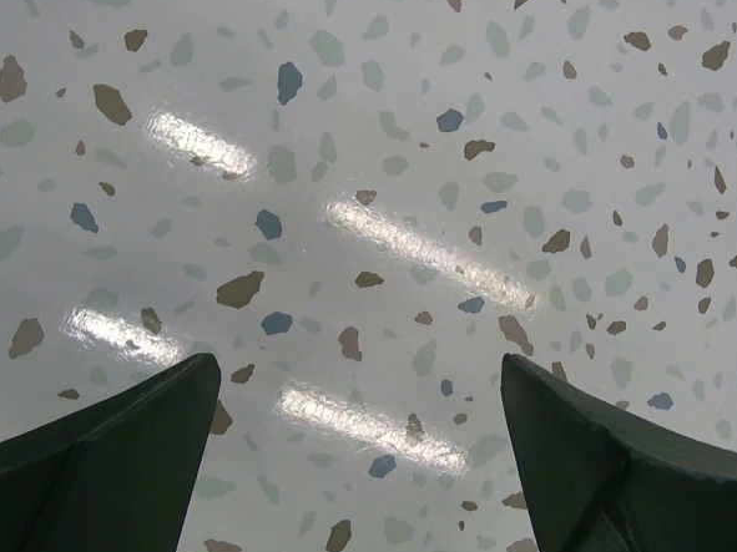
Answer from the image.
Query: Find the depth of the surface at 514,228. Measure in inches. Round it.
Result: Approximately 11 in.
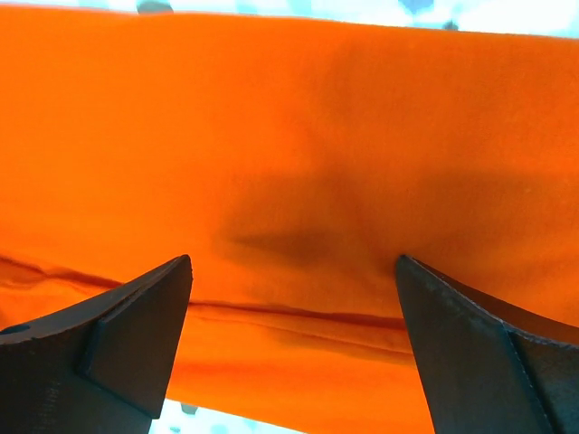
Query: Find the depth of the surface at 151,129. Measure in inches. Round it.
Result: Approximately 6 in.
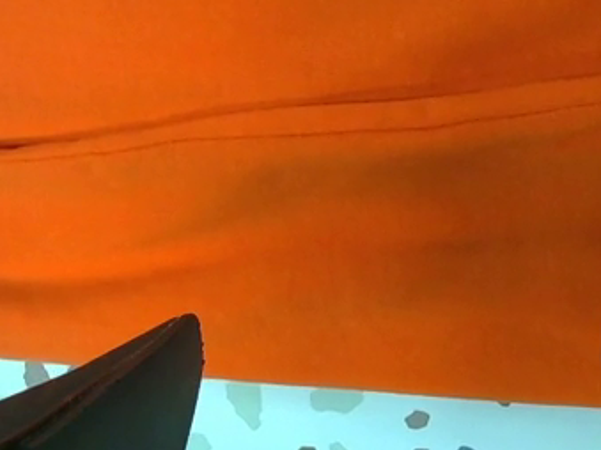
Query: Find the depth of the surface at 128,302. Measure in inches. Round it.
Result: Approximately 9 in.
